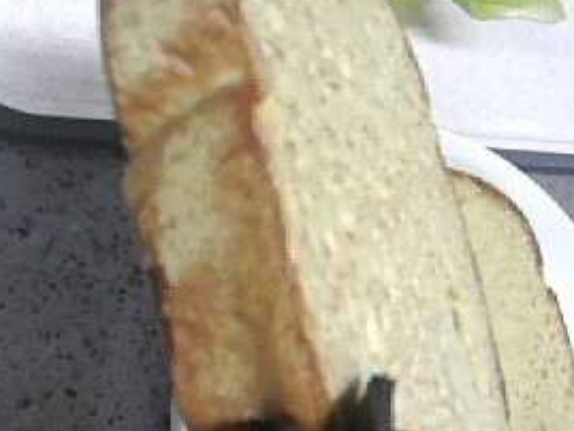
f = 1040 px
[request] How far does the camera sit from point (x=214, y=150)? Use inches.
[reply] It's roughly 4.8 inches from the lens.
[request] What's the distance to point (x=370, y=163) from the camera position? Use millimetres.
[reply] About 147 millimetres from the camera.
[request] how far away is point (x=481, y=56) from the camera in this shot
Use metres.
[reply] About 0.373 metres.
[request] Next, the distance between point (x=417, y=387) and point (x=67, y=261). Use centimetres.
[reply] 14.0 centimetres
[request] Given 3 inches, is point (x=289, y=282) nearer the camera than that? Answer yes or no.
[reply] no
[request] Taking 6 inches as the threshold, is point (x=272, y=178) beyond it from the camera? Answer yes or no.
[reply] no
